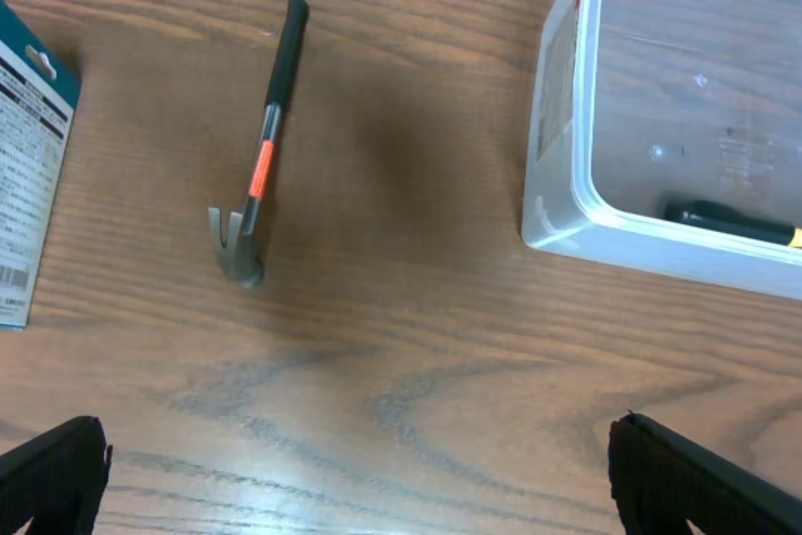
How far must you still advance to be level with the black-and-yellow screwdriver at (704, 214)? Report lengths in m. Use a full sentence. The black-and-yellow screwdriver at (704, 214) lies ahead of the gripper tips, along the gripper axis, by 0.216 m.
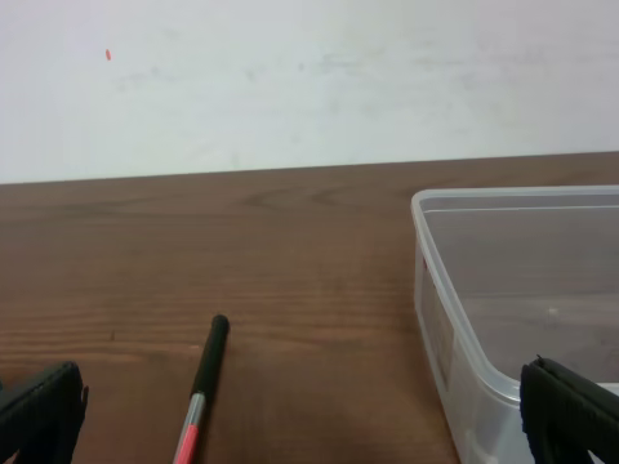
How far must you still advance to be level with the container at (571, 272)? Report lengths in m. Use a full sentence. The container at (571, 272) lies ahead of the gripper tips, along the gripper axis, by 0.228 m.
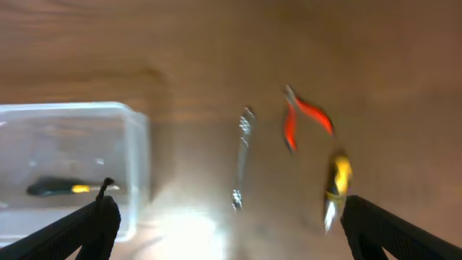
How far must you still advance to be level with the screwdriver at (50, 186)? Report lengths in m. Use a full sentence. The screwdriver at (50, 186) lies ahead of the gripper tips, along the gripper axis, by 0.253 m.
